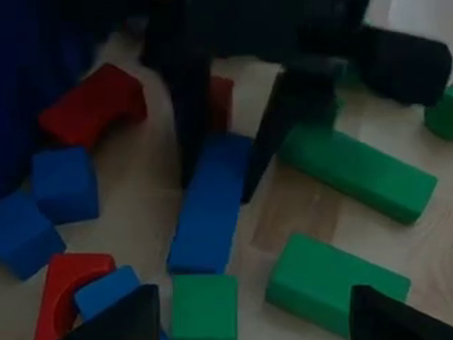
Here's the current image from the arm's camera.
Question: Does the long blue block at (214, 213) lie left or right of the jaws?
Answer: left

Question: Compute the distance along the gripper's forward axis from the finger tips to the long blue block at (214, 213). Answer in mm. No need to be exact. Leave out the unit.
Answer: 128

